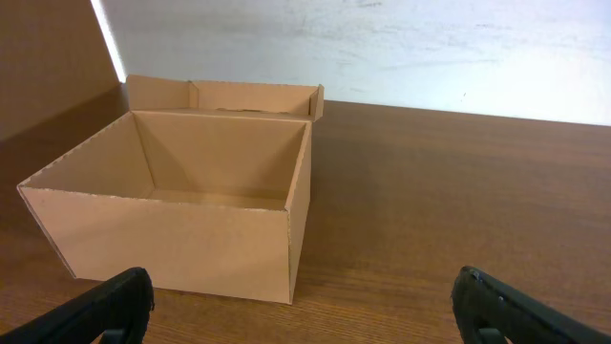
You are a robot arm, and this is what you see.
Of pixel (x=574, y=34) and pixel (x=114, y=197), the shallower in depth is pixel (x=114, y=197).
From the look of it, pixel (x=284, y=141) is 31.7 centimeters from the camera.
In camera coordinates, pixel (x=232, y=86) has a depth of 44.1 centimeters.
